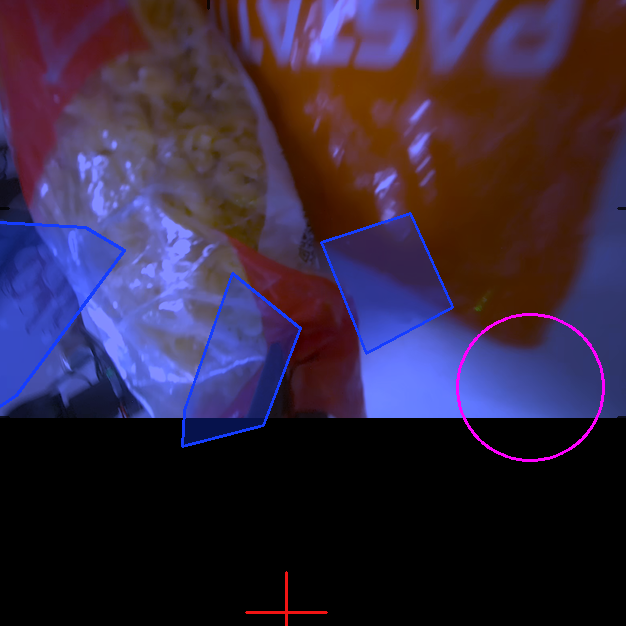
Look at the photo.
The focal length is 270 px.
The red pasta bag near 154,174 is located 7 cm from the end effector's fingertips.
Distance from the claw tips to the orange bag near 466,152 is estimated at 8 cm.
